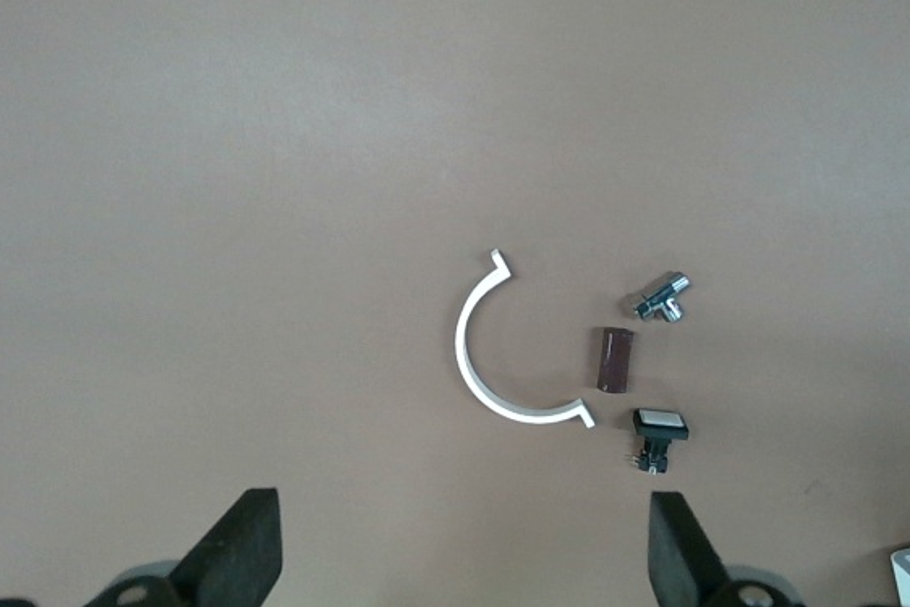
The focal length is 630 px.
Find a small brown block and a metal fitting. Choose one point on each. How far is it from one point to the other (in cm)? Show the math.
Small brown block: pixel (614, 358), depth: about 61.7 cm
Metal fitting: pixel (664, 297), depth: about 61.0 cm
Offset in the image plane: about 7.7 cm
Depth offset = 61.7 - 61.0 = 0.7 cm
Distance = sqrt(offset in the image plane^2 + depth offset^2) = sqrt(7.7^2 + 0.7^2) = 7.7 cm
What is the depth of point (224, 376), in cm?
65.3
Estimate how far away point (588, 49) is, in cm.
59.5
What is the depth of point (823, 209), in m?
0.61
